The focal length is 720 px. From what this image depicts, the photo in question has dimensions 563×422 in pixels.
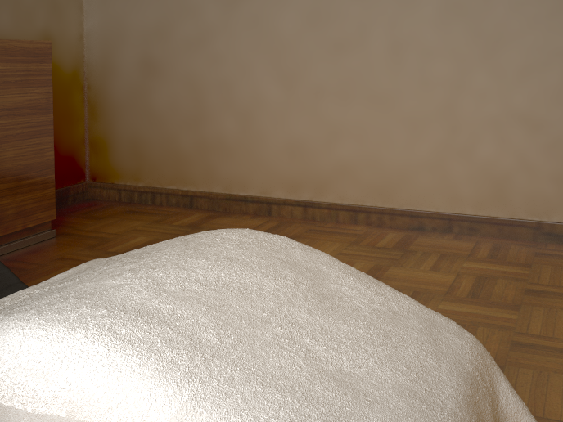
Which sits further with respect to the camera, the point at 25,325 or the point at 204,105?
the point at 204,105

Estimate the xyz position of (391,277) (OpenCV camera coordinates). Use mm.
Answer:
(419, 251, 2796)

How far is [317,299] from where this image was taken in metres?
1.18

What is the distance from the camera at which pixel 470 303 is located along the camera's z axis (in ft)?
8.25

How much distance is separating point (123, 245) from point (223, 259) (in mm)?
2103

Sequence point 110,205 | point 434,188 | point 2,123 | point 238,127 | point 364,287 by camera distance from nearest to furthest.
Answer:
point 364,287, point 2,123, point 434,188, point 238,127, point 110,205

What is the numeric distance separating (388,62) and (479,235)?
92cm

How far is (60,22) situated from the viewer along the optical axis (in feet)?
12.6

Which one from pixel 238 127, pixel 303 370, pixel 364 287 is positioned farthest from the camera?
pixel 238 127

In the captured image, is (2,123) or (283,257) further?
(2,123)

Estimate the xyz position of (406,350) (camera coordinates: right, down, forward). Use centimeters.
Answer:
(19, 21, 113)

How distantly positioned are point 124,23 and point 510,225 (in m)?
2.30

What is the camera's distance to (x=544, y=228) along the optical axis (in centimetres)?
328

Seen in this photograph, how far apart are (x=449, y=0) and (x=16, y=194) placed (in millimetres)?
2104

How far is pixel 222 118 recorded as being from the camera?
3813 mm

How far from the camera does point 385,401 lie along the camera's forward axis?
3.25 ft

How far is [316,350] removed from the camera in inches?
40.8

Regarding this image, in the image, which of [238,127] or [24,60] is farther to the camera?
[238,127]

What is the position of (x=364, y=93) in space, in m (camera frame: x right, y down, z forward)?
(0.41, -0.57, 3.48)

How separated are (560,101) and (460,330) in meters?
2.19

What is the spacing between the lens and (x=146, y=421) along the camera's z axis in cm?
86

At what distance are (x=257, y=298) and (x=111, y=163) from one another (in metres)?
3.20

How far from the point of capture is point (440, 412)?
1025 millimetres
